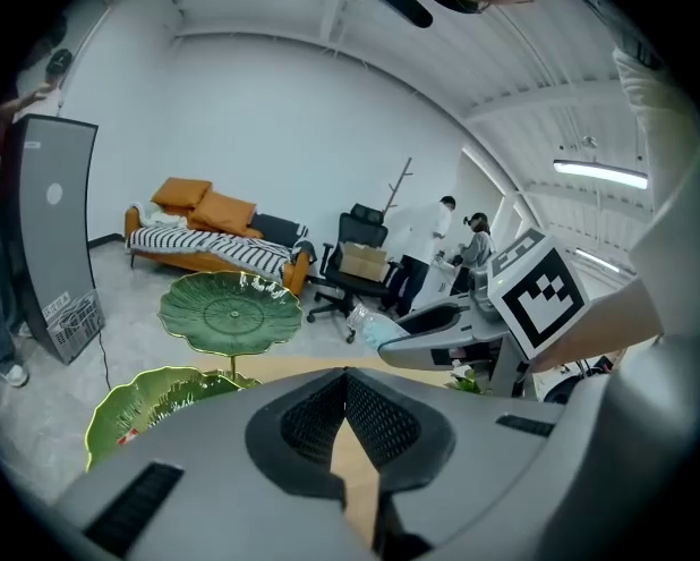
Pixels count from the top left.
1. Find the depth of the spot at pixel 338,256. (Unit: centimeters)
157 cm
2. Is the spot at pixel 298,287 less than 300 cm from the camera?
yes
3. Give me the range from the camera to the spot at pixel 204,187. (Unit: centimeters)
126 cm
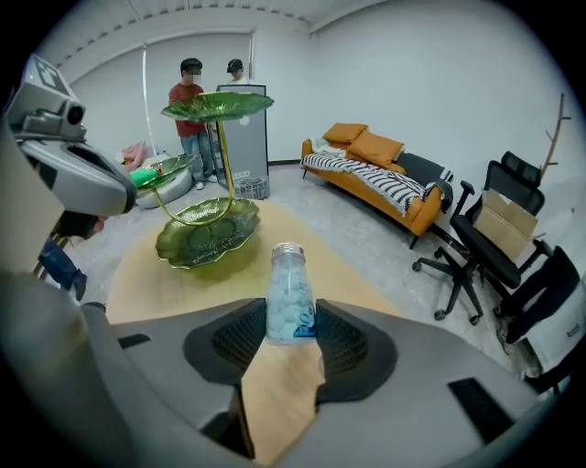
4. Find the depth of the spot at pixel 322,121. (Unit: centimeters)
195 cm
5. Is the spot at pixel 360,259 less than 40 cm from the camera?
no
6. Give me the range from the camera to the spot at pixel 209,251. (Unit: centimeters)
26 cm
